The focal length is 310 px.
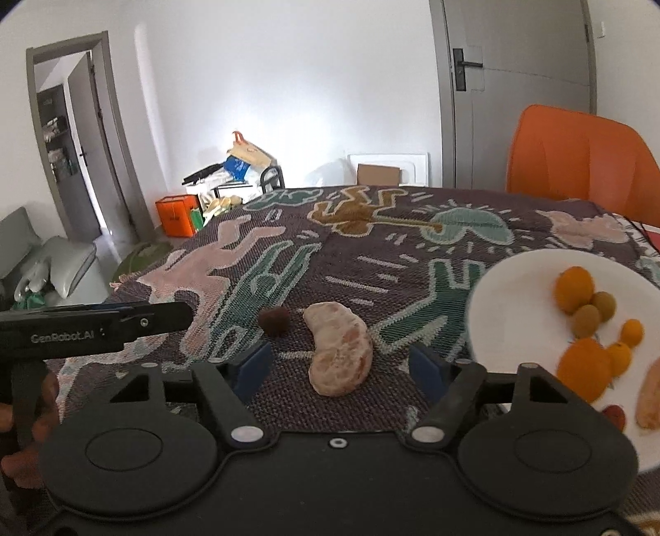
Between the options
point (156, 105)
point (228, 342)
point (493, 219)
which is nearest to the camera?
point (228, 342)

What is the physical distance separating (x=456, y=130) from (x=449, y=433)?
1.674 metres

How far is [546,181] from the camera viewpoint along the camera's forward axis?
0.563 m

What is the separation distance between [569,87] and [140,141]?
3056 mm

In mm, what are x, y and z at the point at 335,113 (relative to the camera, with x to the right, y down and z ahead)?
(-18, -911, 1597)

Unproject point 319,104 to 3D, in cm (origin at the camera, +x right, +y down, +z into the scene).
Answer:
(-10.8, -97.1, 159.2)

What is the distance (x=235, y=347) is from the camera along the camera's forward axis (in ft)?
0.776

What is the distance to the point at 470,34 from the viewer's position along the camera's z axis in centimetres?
108.7

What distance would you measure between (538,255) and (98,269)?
1716mm

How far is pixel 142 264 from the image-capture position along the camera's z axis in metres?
2.078

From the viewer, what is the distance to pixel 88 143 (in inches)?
77.74

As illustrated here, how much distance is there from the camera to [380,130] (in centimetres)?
156.7

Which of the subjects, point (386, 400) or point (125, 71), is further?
point (125, 71)

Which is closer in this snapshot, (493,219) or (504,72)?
(493,219)

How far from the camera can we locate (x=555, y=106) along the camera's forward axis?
3.663 feet

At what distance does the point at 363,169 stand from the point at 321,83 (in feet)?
1.858

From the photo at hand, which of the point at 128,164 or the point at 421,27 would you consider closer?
the point at 421,27

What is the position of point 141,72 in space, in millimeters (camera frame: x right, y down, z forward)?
(-1659, -1678, 1772)

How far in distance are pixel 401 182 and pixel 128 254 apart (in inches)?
96.14

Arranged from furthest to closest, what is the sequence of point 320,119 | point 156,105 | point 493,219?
point 156,105, point 320,119, point 493,219

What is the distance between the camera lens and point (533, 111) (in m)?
0.540

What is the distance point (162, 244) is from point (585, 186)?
273.8 cm

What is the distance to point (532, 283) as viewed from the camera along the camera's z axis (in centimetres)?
21.7
